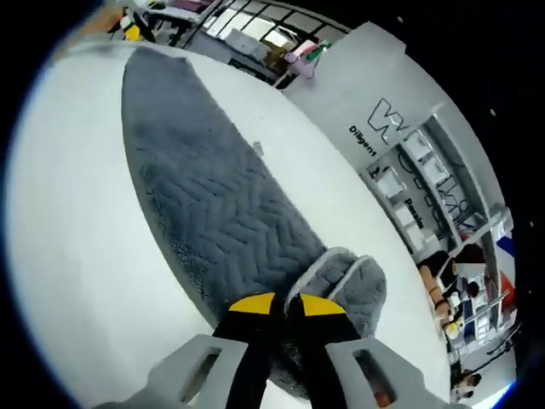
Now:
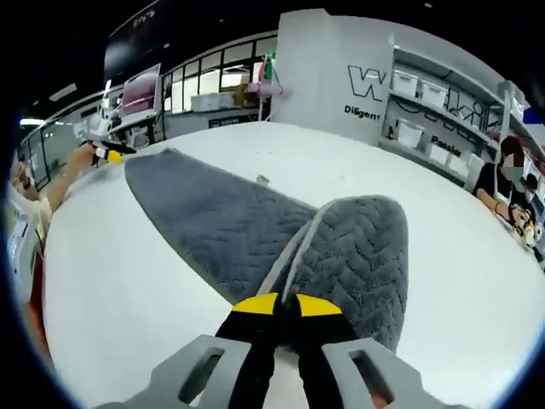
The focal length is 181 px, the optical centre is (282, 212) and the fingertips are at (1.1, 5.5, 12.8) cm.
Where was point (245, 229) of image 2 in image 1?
[223, 196]
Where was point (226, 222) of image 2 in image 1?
[203, 175]
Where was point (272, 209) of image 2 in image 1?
[259, 187]
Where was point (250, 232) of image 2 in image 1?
[228, 203]
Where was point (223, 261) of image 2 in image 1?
[188, 224]
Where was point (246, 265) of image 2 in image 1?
[214, 243]
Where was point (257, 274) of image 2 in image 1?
[224, 260]
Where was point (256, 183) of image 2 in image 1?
[252, 148]
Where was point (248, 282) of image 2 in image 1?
[212, 265]
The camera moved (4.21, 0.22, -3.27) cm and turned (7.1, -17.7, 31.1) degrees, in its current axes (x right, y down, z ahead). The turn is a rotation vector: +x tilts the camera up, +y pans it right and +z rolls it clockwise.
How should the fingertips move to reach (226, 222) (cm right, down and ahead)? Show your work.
In image 1: (203, 175)
Lens distortion: too large to triangulate
Depth ~ 21.5 cm
Right of the camera ~ -6.9 cm
Down from the camera ~ 1.3 cm
From the fingertips = (right, down, depth) - fingertips = (-6.9, 1.3, 21.5) - (1.1, 5.5, 12.8) = (-8.0, -4.2, 8.7) cm
Is that point where the fingertips would close? no
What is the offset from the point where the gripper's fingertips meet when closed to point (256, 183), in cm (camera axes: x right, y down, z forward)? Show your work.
In image 1: (252, 148)
Lens distortion: too large to triangulate
Depth ~ 30.6 cm
Right of the camera = (x - centre x) * depth / focal length = (256 - 282) * 30.6 / 181 = -4.4 cm
Down from the camera = (y - centre y) * depth / focal length = (183 - 212) * 30.6 / 181 = -4.9 cm
From the fingertips = (right, down, depth) - fingertips = (-4.4, -4.9, 30.6) - (1.1, 5.5, 12.8) = (-5.5, -10.4, 17.8) cm
Is that point where the fingertips would close? no
